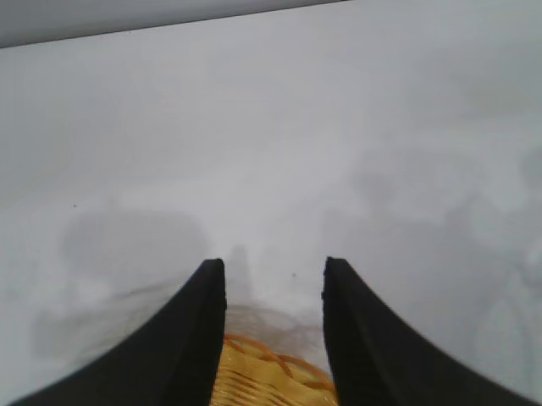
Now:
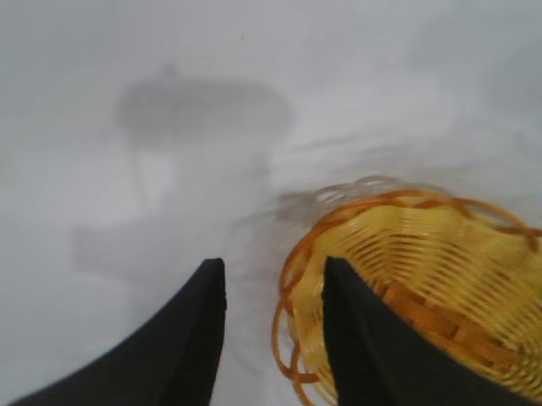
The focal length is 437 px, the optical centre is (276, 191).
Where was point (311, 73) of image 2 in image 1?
[123, 242]
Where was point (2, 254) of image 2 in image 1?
out of view
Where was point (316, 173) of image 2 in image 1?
[123, 327]
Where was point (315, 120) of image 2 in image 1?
[124, 281]
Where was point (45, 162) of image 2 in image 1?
out of view
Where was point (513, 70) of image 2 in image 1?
[276, 236]
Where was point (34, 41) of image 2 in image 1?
out of view
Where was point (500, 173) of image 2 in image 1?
[273, 316]
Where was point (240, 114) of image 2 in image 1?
[60, 279]
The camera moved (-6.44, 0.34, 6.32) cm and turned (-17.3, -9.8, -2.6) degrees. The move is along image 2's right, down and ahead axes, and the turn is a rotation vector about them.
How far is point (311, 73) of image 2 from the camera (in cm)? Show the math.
Match in image 1: (123, 242)
Lens distortion: small
With the camera's turn undone = (123, 242) rotated by (17.3, 9.8, 2.6) degrees = (203, 104)
Disparity in x = 203 − 311 = -108 px
Pixels from centre = 203 − 276 = -73 px
Depth = (focal length × move right − pixels from centre × move ahead) / disparity = (437 × (-6.44) − (-73) × 6.32) / (-108) = (-2814.28 − (-461.36)) / (-108) = -2352.92 / (-108) = 21.8 cm
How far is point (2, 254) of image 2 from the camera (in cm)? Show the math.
Match in image 1: out of view, so can't triangulate
Depth ≈ 22.2 cm
